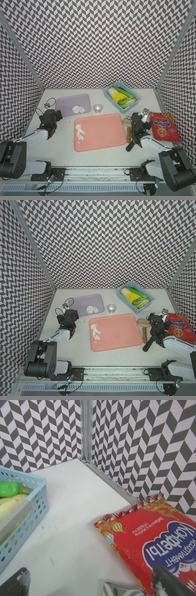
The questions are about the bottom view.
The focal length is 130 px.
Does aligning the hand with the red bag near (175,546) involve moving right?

Yes

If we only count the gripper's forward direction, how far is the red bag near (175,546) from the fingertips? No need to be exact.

Still 9 cm.

